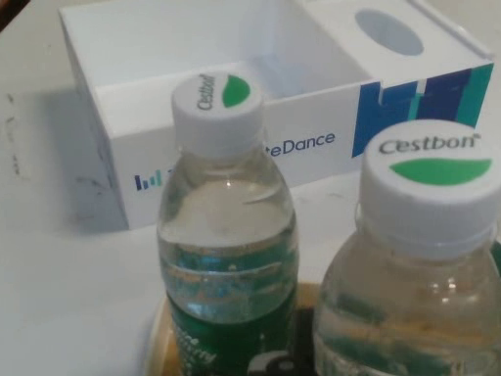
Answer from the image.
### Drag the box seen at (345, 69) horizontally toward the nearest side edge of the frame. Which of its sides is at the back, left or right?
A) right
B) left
B) left

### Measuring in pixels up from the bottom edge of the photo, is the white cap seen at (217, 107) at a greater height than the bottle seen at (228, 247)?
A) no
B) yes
B) yes

